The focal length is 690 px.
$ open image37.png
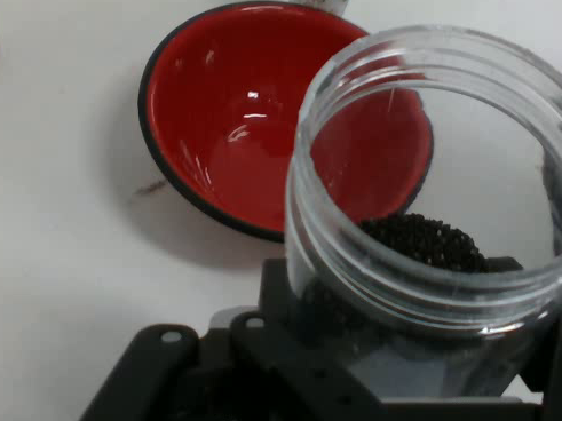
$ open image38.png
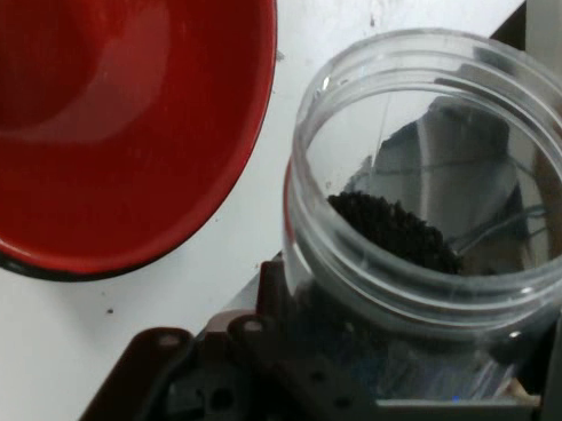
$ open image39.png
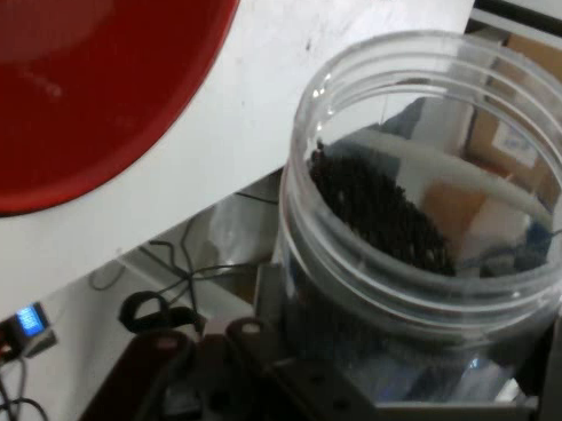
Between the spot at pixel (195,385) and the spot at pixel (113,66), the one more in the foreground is the spot at pixel (195,385).
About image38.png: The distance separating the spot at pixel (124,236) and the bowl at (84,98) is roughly 7 centimetres.
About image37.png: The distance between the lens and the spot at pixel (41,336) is 34 centimetres.
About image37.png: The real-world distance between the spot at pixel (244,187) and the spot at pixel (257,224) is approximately 8 centimetres.
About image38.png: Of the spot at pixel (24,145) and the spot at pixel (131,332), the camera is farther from the spot at pixel (131,332).
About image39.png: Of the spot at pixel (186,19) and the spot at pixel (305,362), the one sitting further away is the spot at pixel (186,19).
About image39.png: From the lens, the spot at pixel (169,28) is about 25 centimetres away.
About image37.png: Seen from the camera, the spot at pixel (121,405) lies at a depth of 12 centimetres.
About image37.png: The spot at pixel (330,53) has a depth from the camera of 41 centimetres.
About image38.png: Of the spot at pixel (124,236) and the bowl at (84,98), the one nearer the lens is the spot at pixel (124,236).
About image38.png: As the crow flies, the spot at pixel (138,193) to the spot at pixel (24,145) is 4 centimetres.
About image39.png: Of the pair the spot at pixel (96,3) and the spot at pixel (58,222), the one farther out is the spot at pixel (58,222).
